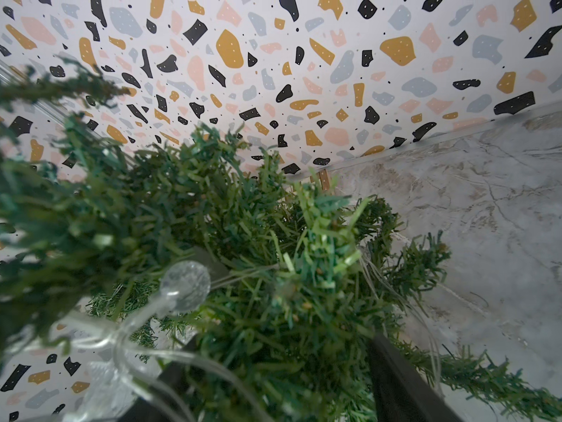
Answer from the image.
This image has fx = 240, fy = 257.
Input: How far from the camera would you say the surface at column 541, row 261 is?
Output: 0.301 m
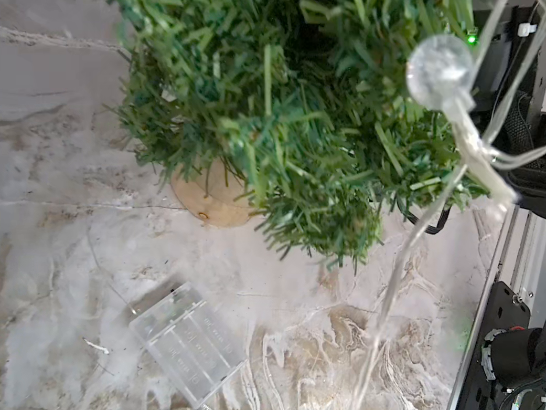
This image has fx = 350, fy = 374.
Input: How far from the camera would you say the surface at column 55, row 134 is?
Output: 0.326 m
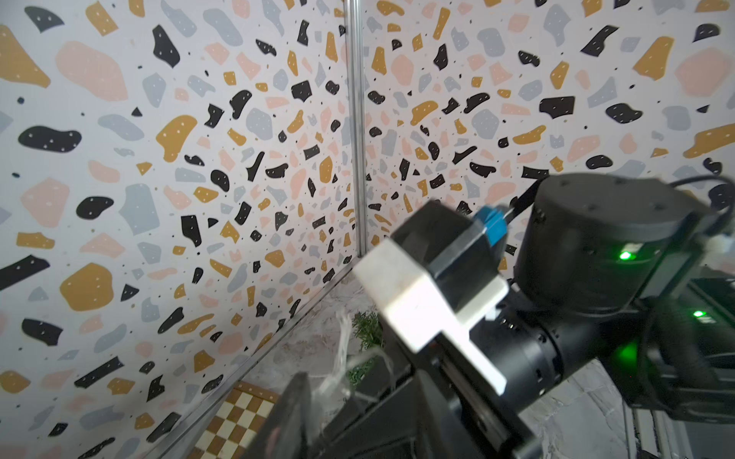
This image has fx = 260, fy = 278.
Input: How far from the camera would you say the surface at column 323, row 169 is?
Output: 0.681 m
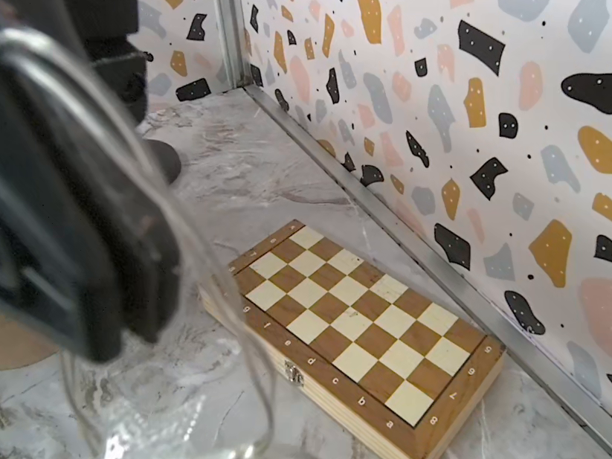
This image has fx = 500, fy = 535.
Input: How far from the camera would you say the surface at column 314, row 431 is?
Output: 0.373 m
